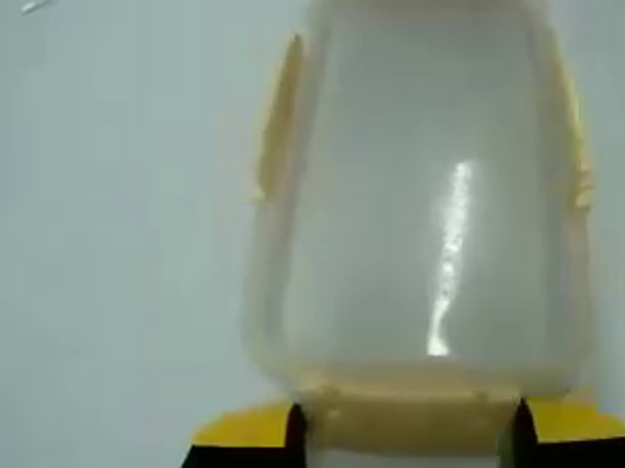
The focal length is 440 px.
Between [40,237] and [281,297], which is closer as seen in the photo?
[281,297]

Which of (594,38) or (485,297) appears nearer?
(485,297)

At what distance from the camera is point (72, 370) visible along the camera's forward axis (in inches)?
6.45

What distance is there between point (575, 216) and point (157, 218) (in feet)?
0.53

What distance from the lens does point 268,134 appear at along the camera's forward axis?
6.95 inches

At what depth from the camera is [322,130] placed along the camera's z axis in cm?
17.1

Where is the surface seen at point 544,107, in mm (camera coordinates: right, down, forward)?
(89, -49, 150)

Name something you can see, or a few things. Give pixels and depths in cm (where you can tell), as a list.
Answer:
- white round worktop (40,239): 19.5 cm
- clear food container (427,207)
- side latches (279,113): 17.9 cm

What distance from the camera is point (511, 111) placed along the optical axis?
153 mm

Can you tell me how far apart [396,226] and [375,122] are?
4.4 centimetres

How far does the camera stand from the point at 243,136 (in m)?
0.18

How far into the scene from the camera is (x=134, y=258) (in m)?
0.17

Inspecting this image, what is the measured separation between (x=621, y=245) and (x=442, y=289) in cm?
6.5

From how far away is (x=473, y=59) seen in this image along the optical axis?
166 mm

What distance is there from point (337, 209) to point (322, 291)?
0.03 m

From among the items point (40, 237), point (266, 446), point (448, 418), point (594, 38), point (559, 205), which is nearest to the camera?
point (266, 446)

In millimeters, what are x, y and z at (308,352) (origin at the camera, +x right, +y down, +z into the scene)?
(-2, 38, 142)

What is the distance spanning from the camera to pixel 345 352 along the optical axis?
139 mm
